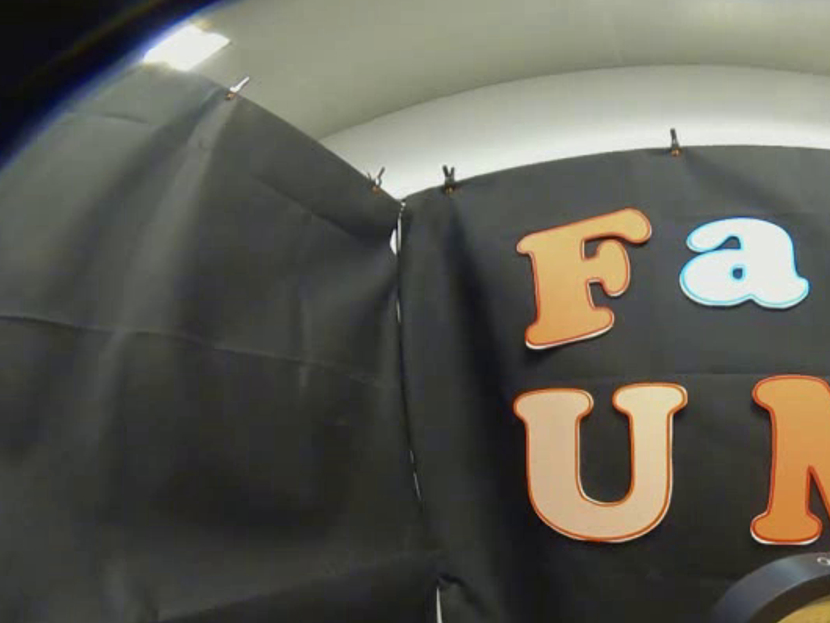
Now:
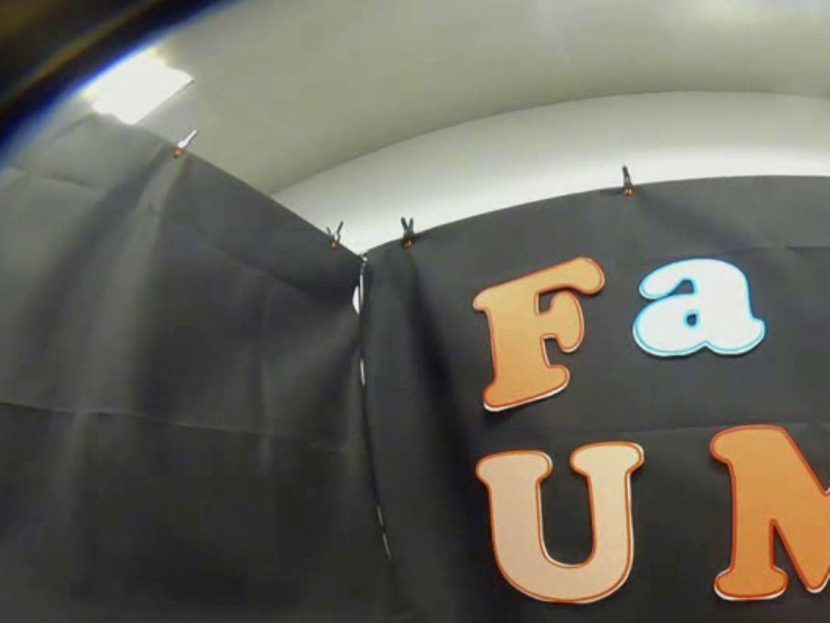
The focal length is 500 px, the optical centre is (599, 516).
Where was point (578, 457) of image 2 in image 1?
[621, 396]
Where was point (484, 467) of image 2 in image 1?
[523, 403]
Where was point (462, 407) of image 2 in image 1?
[501, 347]
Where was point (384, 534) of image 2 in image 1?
[414, 472]
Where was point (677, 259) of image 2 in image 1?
[723, 216]
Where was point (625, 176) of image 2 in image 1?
[672, 137]
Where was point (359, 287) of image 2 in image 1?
[397, 230]
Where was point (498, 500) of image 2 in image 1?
[536, 436]
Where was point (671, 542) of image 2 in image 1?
[708, 484]
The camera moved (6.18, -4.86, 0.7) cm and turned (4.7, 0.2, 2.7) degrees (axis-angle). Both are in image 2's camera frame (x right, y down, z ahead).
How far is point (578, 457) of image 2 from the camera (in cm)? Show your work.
In image 1: (621, 396)
Lens distortion: too large to triangulate
Depth ≈ 86.7 cm
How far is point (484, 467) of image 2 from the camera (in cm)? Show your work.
In image 1: (523, 403)
Lens distortion: too large to triangulate
Depth ≈ 94.1 cm
